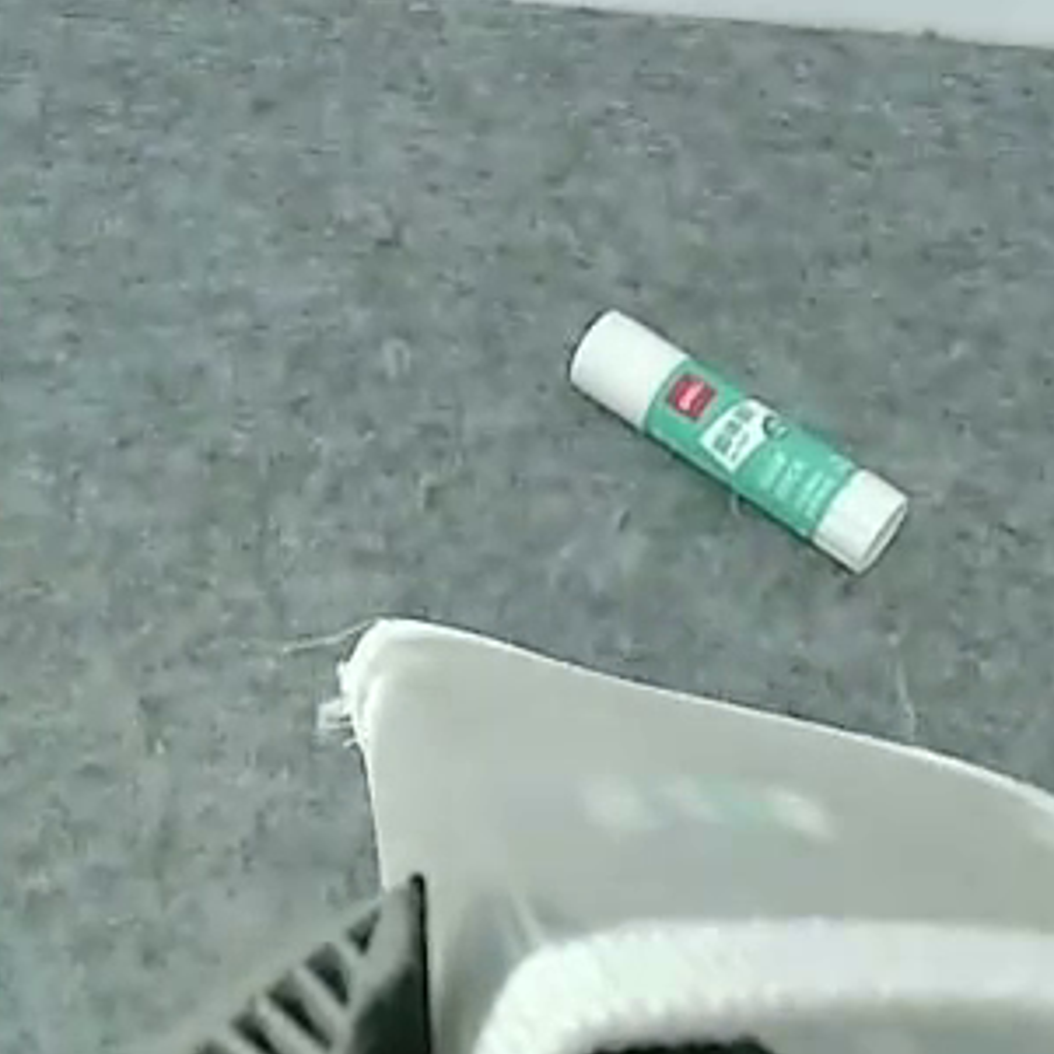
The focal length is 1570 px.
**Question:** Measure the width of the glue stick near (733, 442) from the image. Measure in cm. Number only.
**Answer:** 1.9

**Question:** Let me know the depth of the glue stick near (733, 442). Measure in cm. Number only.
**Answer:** 32.3

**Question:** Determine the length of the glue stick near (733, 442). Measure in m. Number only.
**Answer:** 0.080

